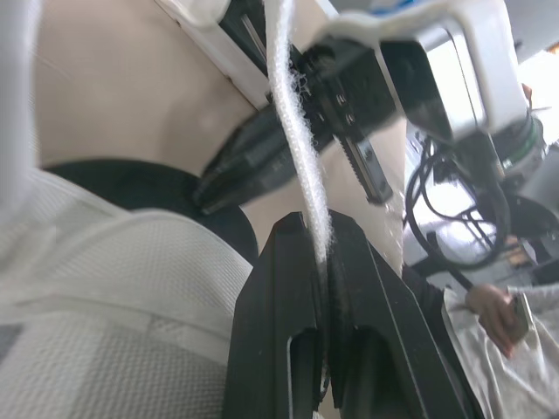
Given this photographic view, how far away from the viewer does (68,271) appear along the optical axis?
0.08 metres

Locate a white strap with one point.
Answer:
[298,130]

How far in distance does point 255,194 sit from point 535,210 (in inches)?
9.58

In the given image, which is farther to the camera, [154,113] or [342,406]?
[154,113]

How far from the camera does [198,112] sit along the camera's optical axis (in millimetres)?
213

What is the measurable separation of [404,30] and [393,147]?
35.4 cm

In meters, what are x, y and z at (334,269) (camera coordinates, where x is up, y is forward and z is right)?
(-0.012, 0.067, 0.010)

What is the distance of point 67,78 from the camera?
0.530 feet

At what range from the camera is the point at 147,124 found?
0.18 meters

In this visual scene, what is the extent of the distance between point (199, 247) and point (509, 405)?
0.97 m

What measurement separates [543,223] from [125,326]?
0.32 metres

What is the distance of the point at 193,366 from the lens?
2.78 inches

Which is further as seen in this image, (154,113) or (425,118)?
(154,113)

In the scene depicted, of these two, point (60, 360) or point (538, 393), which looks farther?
point (538, 393)

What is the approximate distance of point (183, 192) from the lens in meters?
0.15

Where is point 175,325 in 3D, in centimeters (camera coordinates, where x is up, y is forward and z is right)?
(-2.6, 7.6, -2.4)

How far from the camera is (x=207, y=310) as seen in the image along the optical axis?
8.5cm

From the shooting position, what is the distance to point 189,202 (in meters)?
0.15
